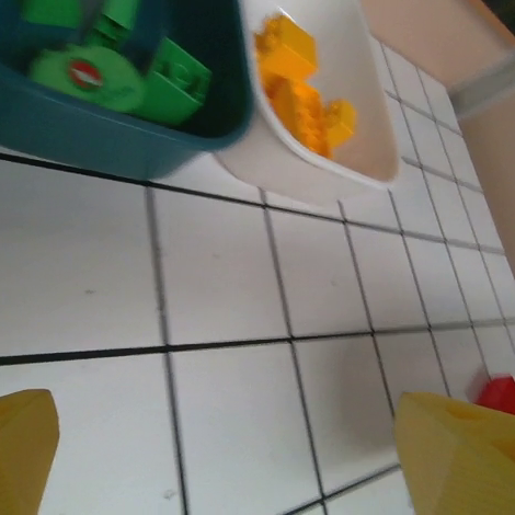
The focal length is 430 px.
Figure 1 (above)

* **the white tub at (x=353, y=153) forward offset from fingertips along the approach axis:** 30.9 cm
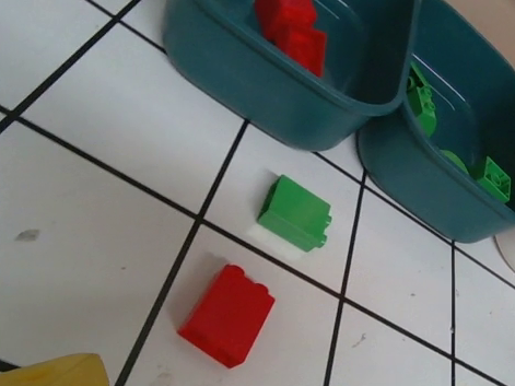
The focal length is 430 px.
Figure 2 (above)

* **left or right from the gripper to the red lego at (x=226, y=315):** left
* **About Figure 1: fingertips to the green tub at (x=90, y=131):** left: 5.9 cm; up: 3.6 cm; forward: 12.7 cm
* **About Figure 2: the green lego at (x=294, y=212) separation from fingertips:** 16.9 cm
